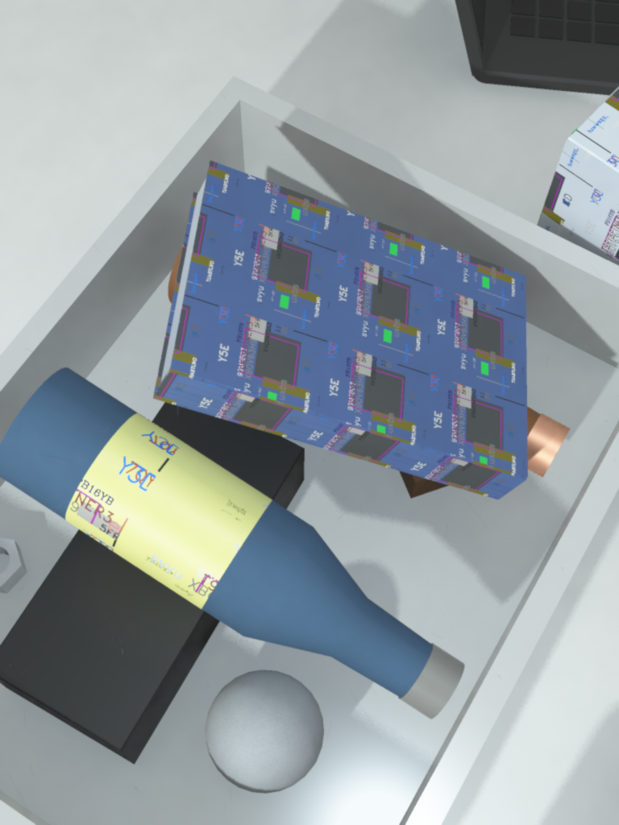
The camera's distance to the book near (348, 336) comes out to 52.8 centimeters.
The camera's distance to the ball near (264, 731) comes out to 49.8 centimeters.
The camera's distance to the bottle near (209, 536) comes out to 48.3 centimeters.
